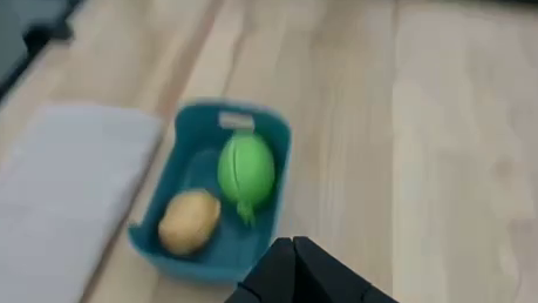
> Is the width of the green ball greater than 90 mm?
no
> Please state how far the shallow teal plastic tupperware seen at [209, 120] has to travel left/right, up/down and forward/back, in directions relative to the camera, to get to the green ball seen at [245, 163]. (Unit: millimeters) Positive means right and up and forward.
(33, -41, -30)
